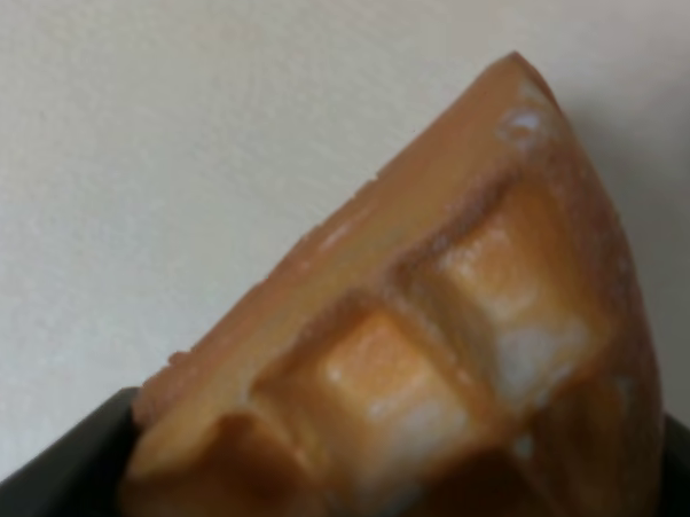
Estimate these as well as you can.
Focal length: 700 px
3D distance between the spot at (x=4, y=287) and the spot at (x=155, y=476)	11.2 cm.
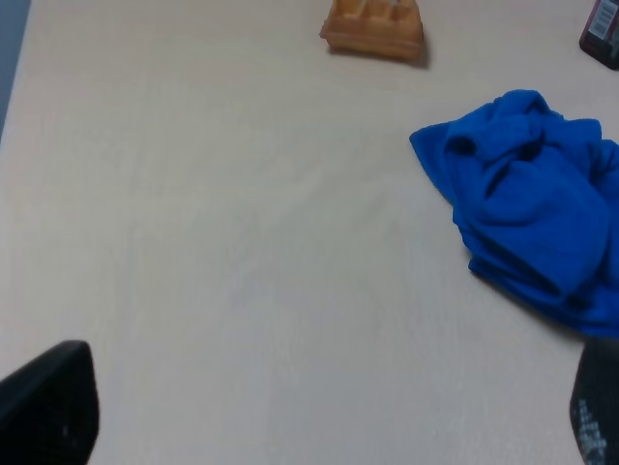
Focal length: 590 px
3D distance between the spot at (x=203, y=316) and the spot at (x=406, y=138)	20.6 cm.
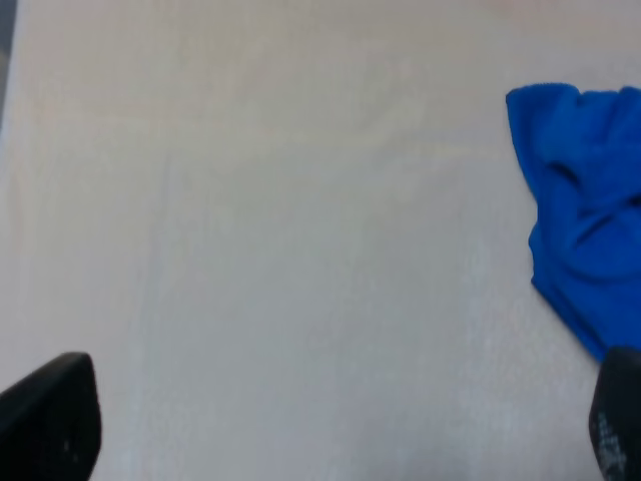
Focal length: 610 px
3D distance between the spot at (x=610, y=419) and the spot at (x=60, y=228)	35.6 cm.
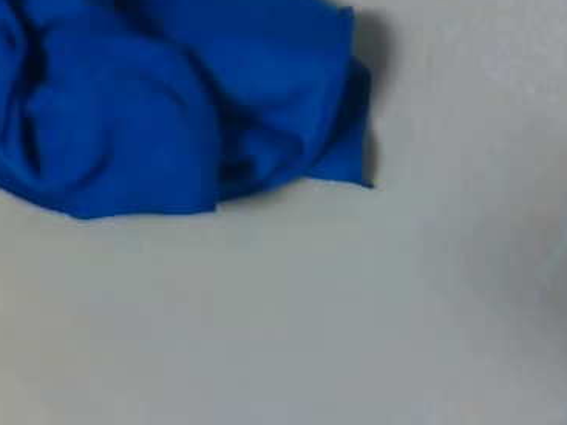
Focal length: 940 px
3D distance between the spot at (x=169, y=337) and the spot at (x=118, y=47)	13.1 cm.
